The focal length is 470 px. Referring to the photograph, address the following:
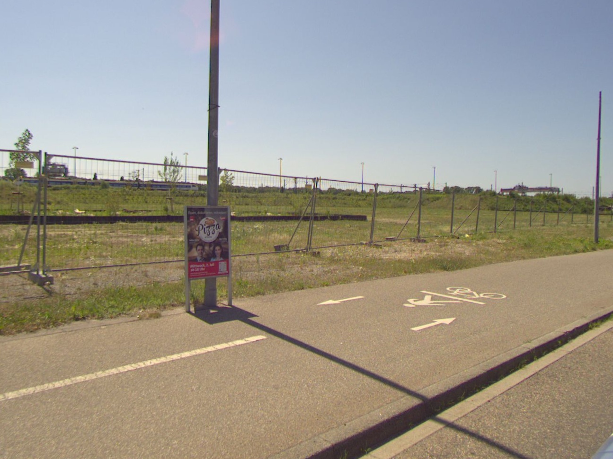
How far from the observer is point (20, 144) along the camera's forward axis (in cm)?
2953

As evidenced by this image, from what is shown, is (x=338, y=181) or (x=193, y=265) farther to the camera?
(x=338, y=181)

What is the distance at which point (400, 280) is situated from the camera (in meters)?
8.81

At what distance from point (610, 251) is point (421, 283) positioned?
37.0 ft

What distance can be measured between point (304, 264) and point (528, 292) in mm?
4403

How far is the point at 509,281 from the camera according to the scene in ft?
30.7

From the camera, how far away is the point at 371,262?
37.0 ft

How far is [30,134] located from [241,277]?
1155 inches

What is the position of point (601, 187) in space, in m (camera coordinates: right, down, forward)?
(10.38, -1.48, 18.00)

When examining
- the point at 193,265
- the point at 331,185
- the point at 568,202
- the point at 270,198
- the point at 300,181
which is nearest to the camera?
the point at 193,265

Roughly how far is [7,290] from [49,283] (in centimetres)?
61

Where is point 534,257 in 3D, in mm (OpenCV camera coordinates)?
(6265, 737, 13980)

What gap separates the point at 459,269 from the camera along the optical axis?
35.1 ft

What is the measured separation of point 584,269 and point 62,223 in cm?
2302

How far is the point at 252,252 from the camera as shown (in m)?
13.2

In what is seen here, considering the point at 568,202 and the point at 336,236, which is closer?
the point at 336,236

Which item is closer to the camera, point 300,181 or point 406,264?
point 406,264

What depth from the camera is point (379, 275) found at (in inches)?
360

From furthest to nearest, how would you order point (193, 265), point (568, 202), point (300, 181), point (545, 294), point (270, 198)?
1. point (568, 202)
2. point (300, 181)
3. point (270, 198)
4. point (545, 294)
5. point (193, 265)

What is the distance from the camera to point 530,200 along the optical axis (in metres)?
31.5

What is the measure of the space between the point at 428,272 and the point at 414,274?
450mm

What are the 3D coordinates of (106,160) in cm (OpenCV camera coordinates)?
(-348, -115, 778)

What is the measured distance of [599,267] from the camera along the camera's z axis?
1215 centimetres
